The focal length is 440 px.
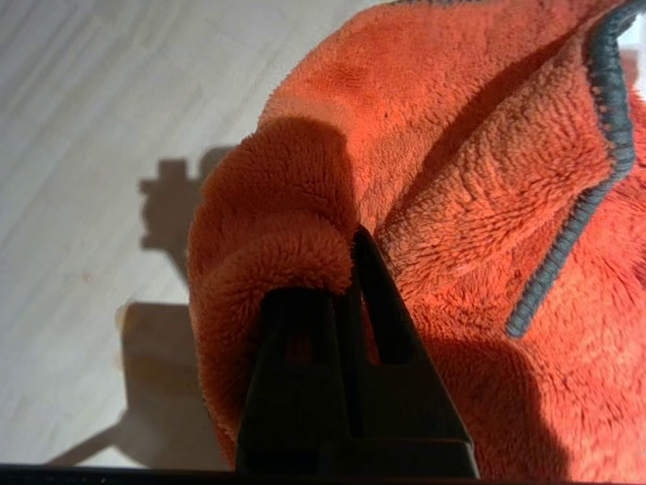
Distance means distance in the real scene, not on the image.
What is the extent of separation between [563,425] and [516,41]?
119mm

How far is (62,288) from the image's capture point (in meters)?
0.154

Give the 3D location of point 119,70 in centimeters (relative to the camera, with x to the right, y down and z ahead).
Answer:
(-7.5, -6.4, 15.6)

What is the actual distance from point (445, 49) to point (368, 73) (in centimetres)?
2.6

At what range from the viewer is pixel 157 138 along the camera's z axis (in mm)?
155

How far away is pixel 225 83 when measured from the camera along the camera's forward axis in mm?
154

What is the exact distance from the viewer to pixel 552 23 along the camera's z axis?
0.475ft

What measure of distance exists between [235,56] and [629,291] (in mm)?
149

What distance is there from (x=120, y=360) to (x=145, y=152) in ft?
0.250

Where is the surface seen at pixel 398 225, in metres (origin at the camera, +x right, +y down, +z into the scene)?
(0.023, -0.005, 0.136)

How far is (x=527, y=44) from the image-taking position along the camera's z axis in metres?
0.145

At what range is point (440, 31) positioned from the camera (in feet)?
0.479

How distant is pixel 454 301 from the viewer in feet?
0.450

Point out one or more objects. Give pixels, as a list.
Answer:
- cloth (463,168)

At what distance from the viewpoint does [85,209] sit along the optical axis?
0.509ft
